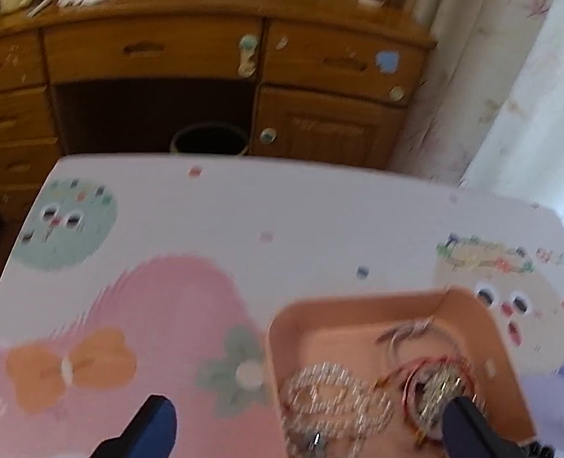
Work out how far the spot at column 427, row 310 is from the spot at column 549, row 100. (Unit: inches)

around 14.9 in

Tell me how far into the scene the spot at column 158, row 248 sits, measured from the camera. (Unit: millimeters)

around 324 mm

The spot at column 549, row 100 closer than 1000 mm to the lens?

yep

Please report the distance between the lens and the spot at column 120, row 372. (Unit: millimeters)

around 245 mm

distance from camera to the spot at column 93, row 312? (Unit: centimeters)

around 27.4 cm

